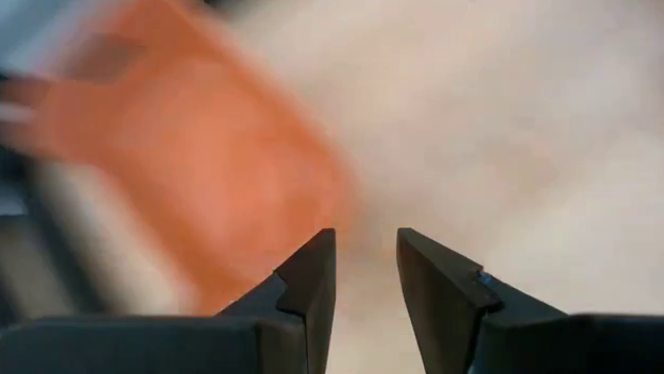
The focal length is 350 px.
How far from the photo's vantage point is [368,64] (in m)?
0.199

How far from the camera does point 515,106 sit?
18.5cm

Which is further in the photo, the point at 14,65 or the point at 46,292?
the point at 14,65

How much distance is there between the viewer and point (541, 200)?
7.07 inches

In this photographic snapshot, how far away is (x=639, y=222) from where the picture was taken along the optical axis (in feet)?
0.564

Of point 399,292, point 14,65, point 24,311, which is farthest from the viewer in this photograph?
point 14,65

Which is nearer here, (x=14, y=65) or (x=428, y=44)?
(x=428, y=44)

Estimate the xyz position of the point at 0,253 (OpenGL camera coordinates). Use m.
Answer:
(-0.213, -0.043, -0.221)

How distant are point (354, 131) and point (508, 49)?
95 mm

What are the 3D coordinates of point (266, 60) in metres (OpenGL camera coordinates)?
(-0.040, 0.077, -0.209)

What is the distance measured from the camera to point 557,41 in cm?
18.4

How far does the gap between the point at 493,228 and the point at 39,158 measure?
0.284 meters

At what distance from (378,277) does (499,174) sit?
0.282ft

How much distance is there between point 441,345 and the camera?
7.3 centimetres

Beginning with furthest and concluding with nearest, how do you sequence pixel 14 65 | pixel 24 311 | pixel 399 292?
pixel 14 65
pixel 24 311
pixel 399 292

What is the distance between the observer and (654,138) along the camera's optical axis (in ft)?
0.569

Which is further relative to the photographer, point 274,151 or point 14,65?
point 14,65

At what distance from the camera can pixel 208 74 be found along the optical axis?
0.209 meters

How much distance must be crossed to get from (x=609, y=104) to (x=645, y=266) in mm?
84

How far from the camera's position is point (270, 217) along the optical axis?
0.200m

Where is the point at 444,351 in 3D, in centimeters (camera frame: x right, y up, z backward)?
(2.4, -3.5, -7.2)

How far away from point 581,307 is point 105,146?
28.7 centimetres

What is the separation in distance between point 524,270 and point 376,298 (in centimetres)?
7.9
